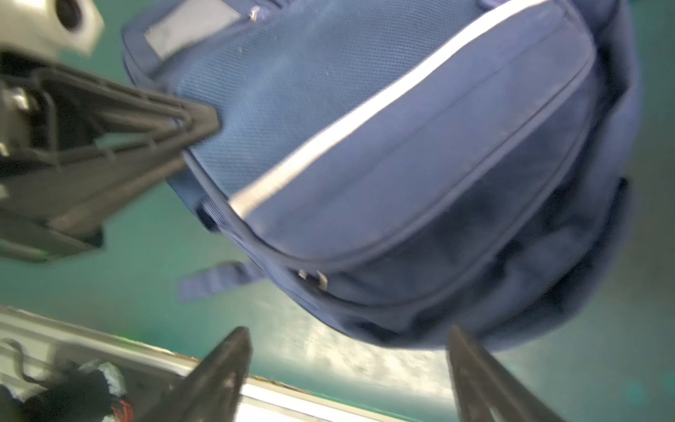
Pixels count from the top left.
Relative to the end effector, the bag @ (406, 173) falls on the right.
Ignoring sideways offset, the bag is ahead of the fingertips along the gripper's pointing direction by 4.3cm.
Going by the hand-eye camera, the hand must shift toward the bag up.
